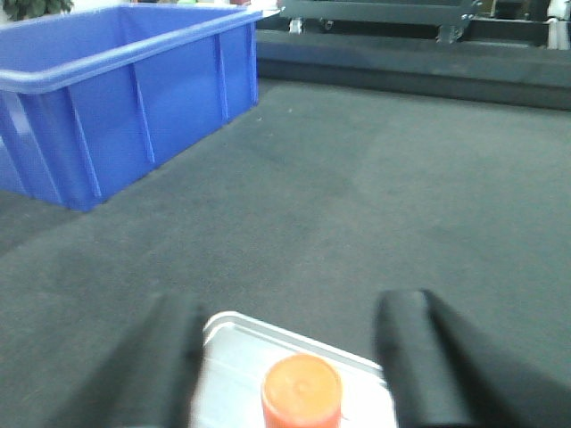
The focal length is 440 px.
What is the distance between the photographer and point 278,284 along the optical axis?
16.50 inches

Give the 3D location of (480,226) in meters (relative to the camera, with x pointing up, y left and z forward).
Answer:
(-0.029, -0.214, 0.493)

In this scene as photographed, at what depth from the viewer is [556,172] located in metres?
0.592

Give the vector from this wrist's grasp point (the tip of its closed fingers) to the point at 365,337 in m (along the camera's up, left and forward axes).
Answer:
(-0.060, -0.051, 0.169)

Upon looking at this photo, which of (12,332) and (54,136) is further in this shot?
(54,136)

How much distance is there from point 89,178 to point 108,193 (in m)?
0.039

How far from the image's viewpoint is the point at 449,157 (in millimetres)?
642

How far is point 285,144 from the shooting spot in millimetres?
702

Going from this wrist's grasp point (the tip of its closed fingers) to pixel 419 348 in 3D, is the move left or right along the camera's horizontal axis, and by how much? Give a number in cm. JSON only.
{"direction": "right", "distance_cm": 2.7}

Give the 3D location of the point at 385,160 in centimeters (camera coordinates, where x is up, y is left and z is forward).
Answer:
(5.7, -14.4, 64.1)

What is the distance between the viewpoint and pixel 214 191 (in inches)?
22.80

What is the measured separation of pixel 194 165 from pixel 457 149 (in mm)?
390

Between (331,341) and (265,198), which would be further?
(265,198)

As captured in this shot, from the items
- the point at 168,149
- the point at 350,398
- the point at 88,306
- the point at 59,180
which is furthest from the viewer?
the point at 168,149

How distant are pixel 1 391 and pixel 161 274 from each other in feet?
0.512

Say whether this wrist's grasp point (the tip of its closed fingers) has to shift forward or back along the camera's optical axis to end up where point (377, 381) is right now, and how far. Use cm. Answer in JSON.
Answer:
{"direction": "forward", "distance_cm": 13.7}

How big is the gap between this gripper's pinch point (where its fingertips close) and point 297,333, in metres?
0.258

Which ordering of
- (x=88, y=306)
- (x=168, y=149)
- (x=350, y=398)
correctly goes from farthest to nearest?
(x=168, y=149) → (x=88, y=306) → (x=350, y=398)

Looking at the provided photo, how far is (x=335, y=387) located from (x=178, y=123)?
0.514 m

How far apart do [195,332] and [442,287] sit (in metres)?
0.338

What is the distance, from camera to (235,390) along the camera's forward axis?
1.046 feet

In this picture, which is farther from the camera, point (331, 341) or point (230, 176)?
point (230, 176)

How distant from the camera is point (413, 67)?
869mm

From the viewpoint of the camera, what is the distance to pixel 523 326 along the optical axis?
367 mm

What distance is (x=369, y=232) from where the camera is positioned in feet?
1.604

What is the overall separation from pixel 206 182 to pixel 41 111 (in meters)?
0.211

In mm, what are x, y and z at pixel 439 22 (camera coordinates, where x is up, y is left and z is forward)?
(596, -514, 1503)
